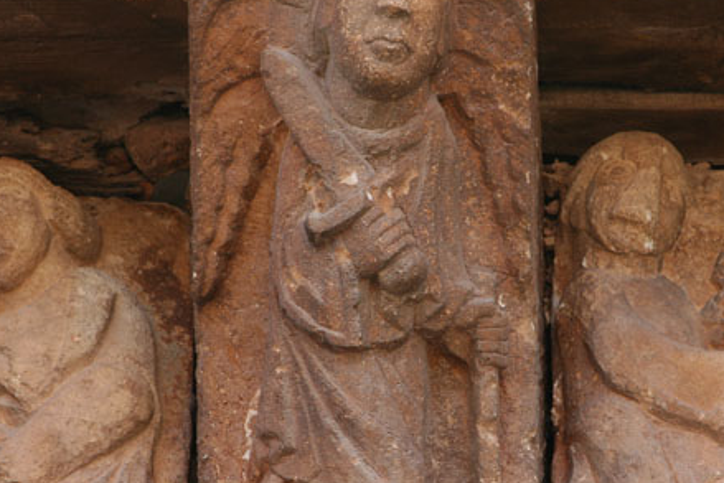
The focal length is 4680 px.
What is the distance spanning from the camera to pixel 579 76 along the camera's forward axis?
10199mm

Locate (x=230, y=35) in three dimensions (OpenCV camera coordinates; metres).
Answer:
(-0.25, -0.40, 9.02)

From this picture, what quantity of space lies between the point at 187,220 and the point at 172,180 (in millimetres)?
179

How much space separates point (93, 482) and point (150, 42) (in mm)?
1076

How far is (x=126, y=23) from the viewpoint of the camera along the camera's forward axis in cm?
983

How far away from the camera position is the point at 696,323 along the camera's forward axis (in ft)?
32.2

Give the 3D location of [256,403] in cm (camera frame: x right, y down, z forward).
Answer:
(-21, 32, 925)

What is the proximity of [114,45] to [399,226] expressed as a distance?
1349mm

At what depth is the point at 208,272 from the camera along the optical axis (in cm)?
927

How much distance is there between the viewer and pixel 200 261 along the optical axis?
927 centimetres

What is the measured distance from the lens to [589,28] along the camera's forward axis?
989 centimetres

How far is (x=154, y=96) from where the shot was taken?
10.3 meters

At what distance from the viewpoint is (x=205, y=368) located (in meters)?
9.33

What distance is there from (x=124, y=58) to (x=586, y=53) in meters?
0.99

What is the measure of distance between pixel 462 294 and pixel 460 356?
187 millimetres

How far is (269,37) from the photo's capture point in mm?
8991

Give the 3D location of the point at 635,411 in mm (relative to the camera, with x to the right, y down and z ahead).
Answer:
(554, 344, 9451)

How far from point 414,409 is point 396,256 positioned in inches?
14.7
